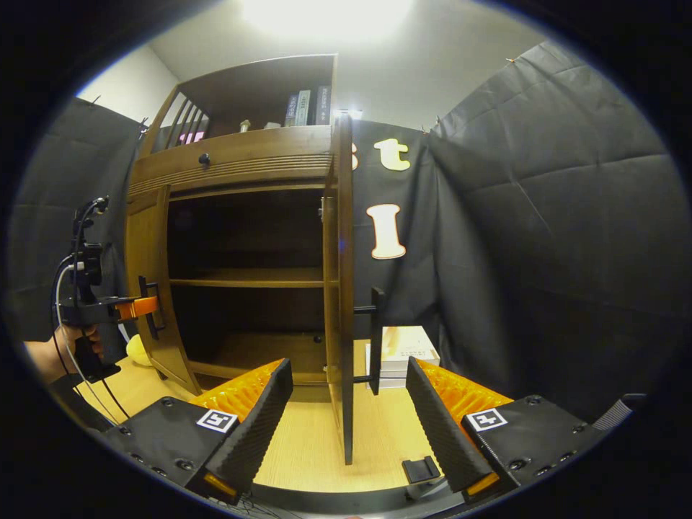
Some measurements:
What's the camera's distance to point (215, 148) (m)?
It's about 0.396 m away.
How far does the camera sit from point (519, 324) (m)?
The depth is 0.600 m.
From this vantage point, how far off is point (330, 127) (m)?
Around 0.428 m.
